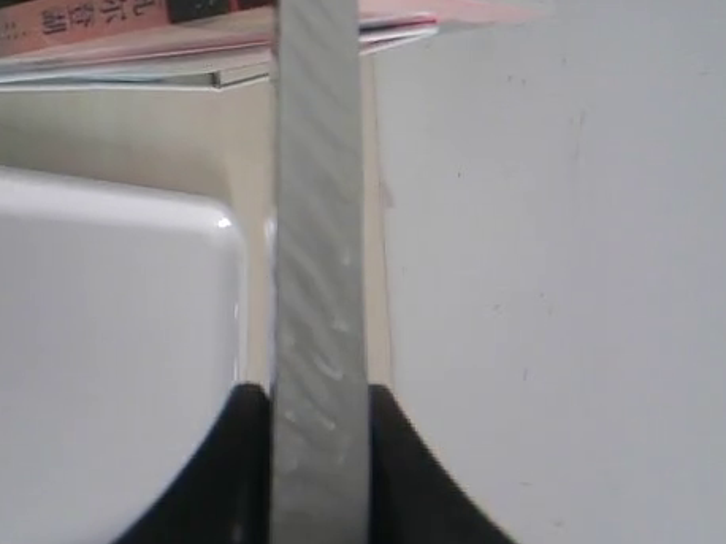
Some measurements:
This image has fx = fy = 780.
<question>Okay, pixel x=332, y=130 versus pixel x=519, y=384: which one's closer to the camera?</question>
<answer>pixel x=332, y=130</answer>
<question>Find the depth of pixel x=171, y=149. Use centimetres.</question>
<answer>41.9 centimetres</answer>
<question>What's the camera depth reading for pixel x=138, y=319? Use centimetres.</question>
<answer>39.4 centimetres</answer>
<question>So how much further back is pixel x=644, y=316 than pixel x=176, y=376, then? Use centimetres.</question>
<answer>10.1 centimetres</answer>
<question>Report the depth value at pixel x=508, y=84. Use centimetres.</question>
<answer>55.2 centimetres</answer>
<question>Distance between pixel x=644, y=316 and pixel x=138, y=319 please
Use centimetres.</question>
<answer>31.9 centimetres</answer>
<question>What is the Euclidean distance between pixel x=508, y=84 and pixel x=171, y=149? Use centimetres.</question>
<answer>25.4 centimetres</answer>
